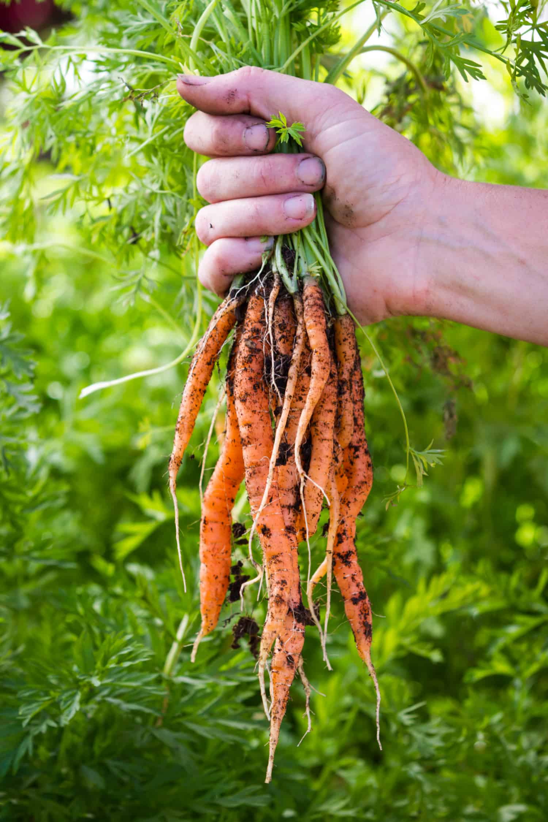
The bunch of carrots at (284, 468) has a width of 8.9 cm.
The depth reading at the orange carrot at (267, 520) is 41.4 cm.
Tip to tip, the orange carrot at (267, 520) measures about 20.7 cm.
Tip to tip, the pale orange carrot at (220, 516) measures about 15.4 cm.
